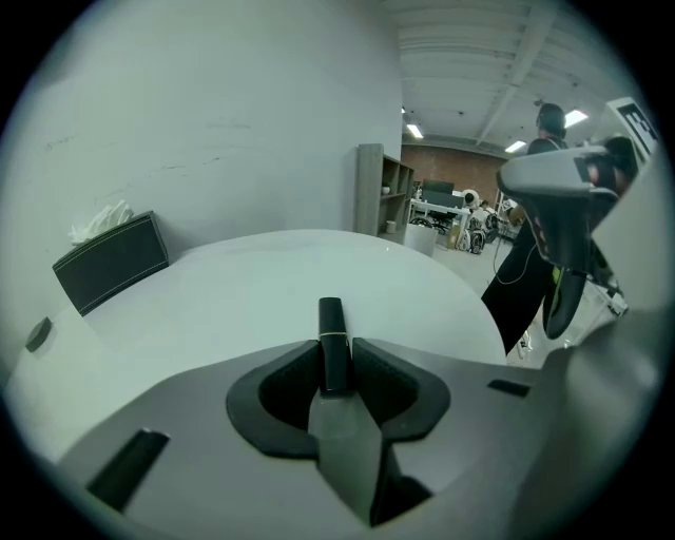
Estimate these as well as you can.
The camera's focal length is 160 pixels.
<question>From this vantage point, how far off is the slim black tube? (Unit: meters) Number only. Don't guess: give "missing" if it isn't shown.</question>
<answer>0.105</answer>
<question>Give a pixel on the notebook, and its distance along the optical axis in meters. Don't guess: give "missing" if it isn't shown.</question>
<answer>missing</answer>
